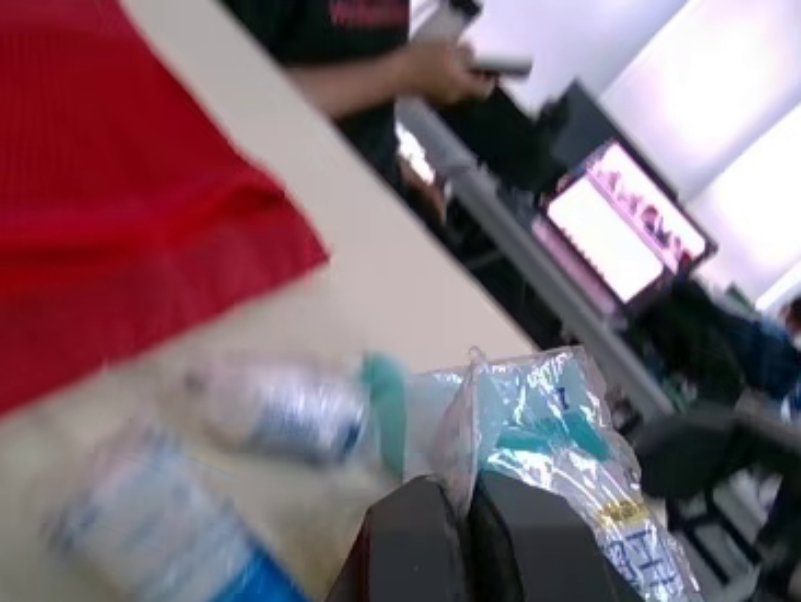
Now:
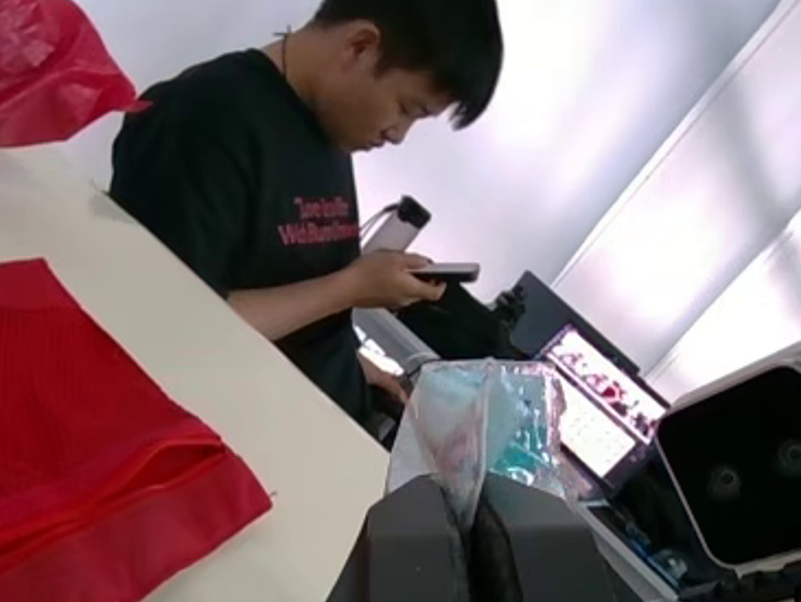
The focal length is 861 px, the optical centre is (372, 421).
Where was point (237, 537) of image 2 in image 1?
[299, 280]
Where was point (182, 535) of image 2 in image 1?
[255, 268]
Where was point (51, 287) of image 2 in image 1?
[122, 22]
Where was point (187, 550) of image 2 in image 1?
[259, 282]
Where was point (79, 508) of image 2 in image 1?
[167, 225]
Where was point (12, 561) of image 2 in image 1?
[114, 259]
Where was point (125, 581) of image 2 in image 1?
[209, 296]
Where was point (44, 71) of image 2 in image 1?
out of view
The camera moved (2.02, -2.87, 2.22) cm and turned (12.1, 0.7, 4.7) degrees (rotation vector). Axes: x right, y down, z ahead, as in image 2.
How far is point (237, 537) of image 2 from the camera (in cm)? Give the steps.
In image 1: (299, 280)
Lens distortion: small
Corrected for the turn = (299, 280) rotated by (-12.1, -0.7, -4.7) degrees = (285, 470)
Disparity in y = 470 - 537 = -67 px
Pixels from centre = 470 - 421 = 49 px
Depth = (focal length * move down - pixels from centre * move ahead) / disparity = (861 * (-2.87) - 49 * 2.22) / (-67) = (-2471.07 - 108.78) / (-67) = -2579.85 / (-67) = 38.5 cm
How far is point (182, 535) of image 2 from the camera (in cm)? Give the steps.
In image 1: (255, 268)
Lens distortion: small
Corrected for the turn = (255, 268) rotated by (-12.1, -0.7, -4.7) degrees = (241, 461)
Disparity in y = 461 - 535 = -74 px
Pixels from centre = 461 - 421 = 40 px
Depth = (focal length * move down - pixels from centre * move ahead) / disparity = (861 * (-2.87) - 40 * 2.22) / (-74) = (-2471.07 - 88.8) / (-74) = -2559.87 / (-74) = 34.6 cm
